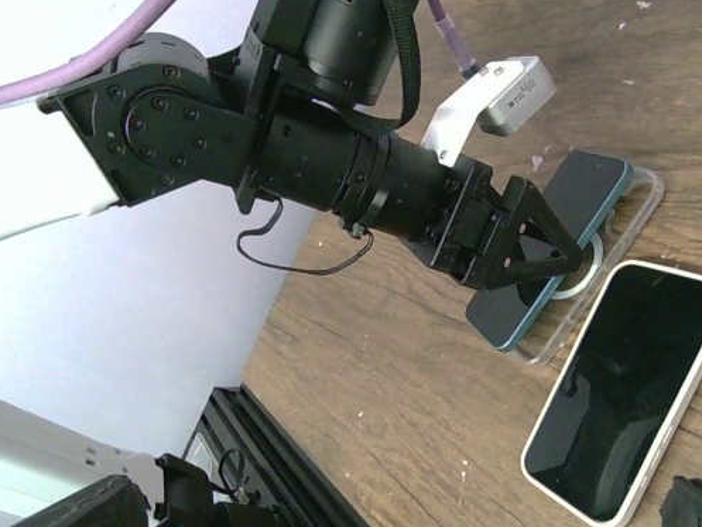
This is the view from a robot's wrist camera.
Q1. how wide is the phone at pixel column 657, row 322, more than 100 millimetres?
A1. no

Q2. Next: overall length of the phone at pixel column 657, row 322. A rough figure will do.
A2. 151 millimetres

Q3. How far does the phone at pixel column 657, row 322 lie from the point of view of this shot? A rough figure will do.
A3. 313 millimetres

